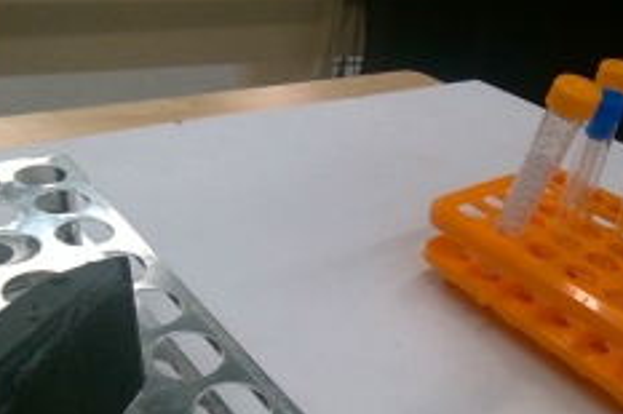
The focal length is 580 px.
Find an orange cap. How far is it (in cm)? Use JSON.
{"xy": [573, 94], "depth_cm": 23.9}
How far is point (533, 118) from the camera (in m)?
0.612
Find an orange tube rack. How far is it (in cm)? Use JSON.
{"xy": [573, 287], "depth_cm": 26.5}
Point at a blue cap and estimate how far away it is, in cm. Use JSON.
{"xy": [613, 102], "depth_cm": 25.1}
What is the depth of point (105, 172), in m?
0.378
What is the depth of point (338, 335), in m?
0.284
